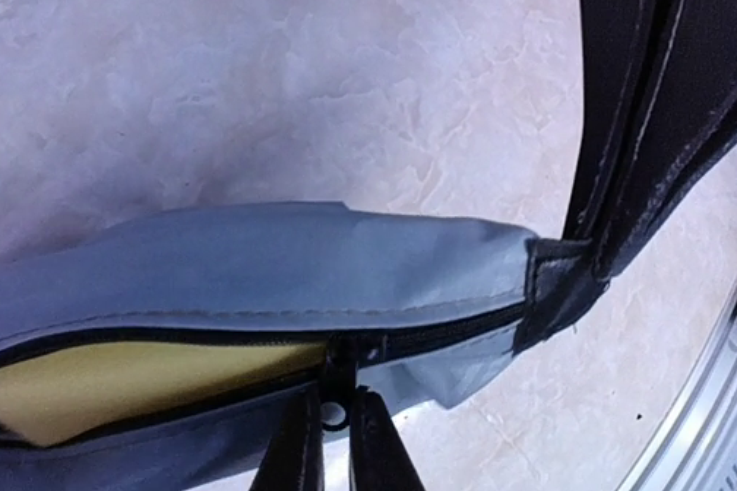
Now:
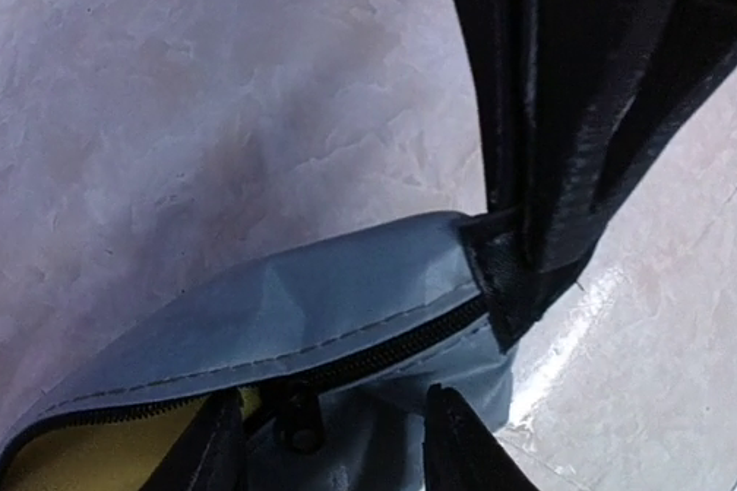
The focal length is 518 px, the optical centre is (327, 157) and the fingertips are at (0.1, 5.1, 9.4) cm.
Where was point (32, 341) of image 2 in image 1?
[15, 206]
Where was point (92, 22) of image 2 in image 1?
out of view
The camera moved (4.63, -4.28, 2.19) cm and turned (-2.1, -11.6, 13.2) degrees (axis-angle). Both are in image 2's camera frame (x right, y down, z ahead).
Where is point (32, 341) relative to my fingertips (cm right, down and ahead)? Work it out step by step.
In image 1: (15, 206)
Lens distortion: too large to triangulate
Depth by eye: about 19.4 cm
Right of the camera: about -13.1 cm
Down from the camera: about 8.2 cm
Offset = (right, down, depth) - fingertips = (-13.1, 8.2, 19.4) - (0.1, 5.1, 9.4) = (-13.2, 3.1, 10.0) cm
Would closing now pinch that exact spot? no
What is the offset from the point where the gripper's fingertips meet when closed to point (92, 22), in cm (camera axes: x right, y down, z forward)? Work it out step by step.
In image 1: out of view, so can't triangulate
Depth by eye: about 23.5 cm
Right of the camera: about -11.7 cm
Down from the camera: about -6.8 cm
Offset = (right, down, depth) - fingertips = (-11.7, -6.8, 23.5) - (0.1, 5.1, 9.4) = (-11.8, -11.9, 14.1) cm
Would closing now pinch that exact spot? no
